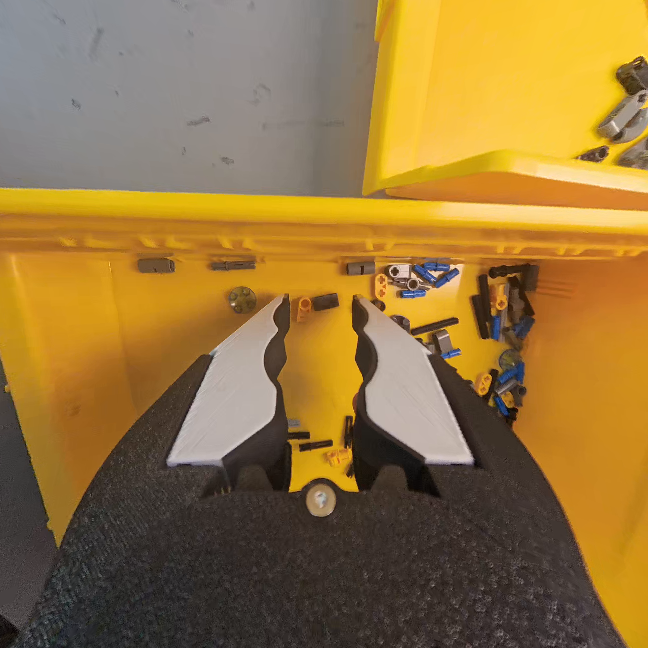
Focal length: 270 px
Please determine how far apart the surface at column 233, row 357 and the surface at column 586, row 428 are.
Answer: 19.4 cm
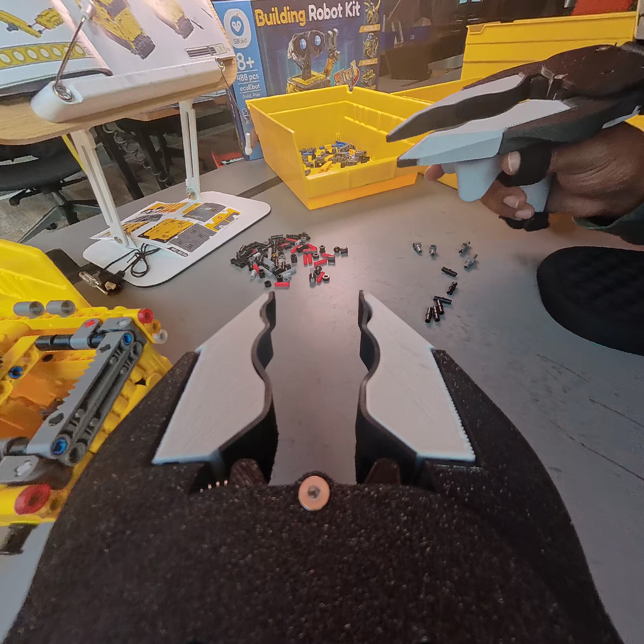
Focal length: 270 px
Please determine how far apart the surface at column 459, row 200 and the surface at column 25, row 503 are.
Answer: 49.1 cm
